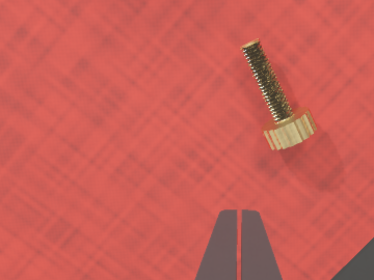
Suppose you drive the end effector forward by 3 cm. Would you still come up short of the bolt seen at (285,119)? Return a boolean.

true

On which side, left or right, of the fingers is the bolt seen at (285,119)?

right

